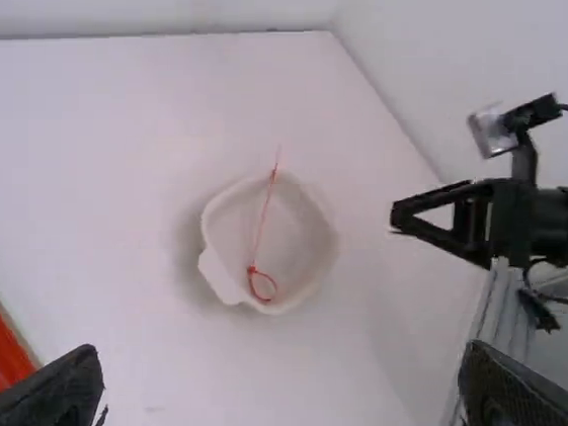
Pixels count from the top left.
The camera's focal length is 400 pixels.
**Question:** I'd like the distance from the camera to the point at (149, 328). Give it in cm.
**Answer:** 35.1 cm

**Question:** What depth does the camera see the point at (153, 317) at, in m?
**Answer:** 0.358 m

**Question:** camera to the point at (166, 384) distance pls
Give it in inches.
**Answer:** 13.3 in

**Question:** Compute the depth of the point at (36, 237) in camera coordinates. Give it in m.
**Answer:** 0.327 m

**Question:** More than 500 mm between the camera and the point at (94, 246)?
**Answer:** No

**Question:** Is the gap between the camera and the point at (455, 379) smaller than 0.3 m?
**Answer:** No

